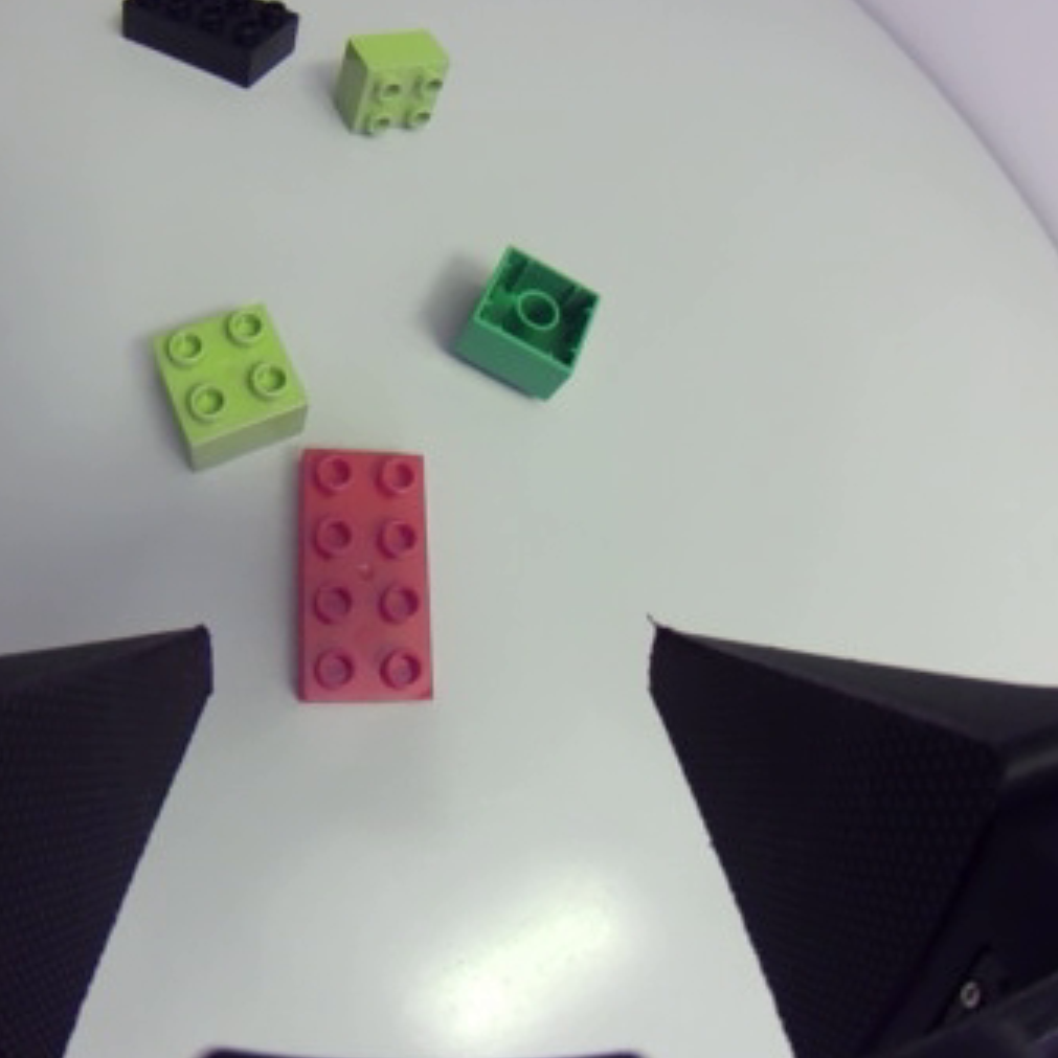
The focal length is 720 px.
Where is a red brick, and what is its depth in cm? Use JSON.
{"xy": [365, 576], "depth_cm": 17.0}
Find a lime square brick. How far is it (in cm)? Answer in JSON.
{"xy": [233, 384], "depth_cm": 16.8}
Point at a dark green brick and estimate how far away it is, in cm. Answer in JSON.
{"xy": [532, 318], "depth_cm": 20.6}
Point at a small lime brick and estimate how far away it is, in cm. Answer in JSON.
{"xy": [400, 76], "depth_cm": 21.2}
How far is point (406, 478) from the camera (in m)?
0.181
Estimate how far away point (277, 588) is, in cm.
17.3
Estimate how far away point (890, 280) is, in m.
0.298
